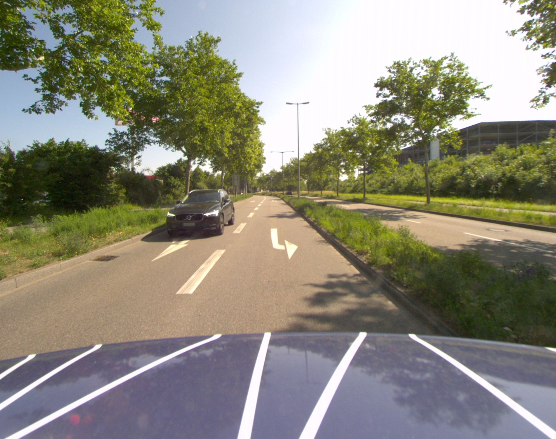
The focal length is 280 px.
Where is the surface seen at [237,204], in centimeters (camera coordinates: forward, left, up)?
(3117, 455, 171)

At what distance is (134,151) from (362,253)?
18.7m

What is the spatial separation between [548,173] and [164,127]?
3015 centimetres

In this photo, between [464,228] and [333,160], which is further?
[333,160]

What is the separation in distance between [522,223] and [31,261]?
16.8m

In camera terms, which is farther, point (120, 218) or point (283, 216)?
point (283, 216)

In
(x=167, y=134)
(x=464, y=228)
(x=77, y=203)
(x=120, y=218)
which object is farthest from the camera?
(x=77, y=203)

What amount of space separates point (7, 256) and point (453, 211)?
22.1 meters

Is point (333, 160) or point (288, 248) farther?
point (333, 160)

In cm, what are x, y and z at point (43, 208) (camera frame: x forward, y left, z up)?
(1609, 1382, 68)

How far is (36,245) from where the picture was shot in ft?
23.9

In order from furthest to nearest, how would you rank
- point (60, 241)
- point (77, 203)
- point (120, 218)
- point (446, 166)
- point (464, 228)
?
point (446, 166) → point (77, 203) → point (464, 228) → point (120, 218) → point (60, 241)

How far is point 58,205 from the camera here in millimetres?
17901

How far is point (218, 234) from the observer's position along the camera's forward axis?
9.71 m

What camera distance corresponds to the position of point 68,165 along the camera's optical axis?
1737 centimetres

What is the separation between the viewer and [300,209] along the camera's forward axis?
723 inches

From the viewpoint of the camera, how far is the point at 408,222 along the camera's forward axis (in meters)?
14.7

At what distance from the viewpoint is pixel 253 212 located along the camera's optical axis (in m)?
20.1

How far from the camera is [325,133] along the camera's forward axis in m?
50.4

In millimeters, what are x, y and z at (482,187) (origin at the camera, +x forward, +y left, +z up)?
(30623, -21604, 3483)

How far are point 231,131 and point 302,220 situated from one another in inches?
534

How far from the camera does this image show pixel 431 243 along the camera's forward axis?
30.1ft

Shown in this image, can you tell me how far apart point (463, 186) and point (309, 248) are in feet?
113
